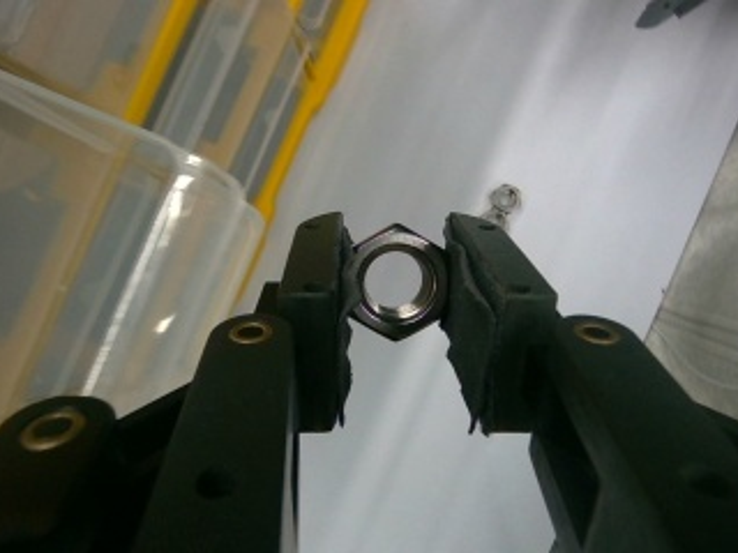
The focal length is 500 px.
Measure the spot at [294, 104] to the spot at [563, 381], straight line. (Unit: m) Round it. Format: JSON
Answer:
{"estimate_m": 0.34}
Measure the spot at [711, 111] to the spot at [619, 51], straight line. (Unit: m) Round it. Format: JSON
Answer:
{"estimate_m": 0.08}
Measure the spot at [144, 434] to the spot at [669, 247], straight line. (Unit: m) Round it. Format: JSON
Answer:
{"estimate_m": 0.41}
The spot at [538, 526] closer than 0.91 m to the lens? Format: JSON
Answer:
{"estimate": true}
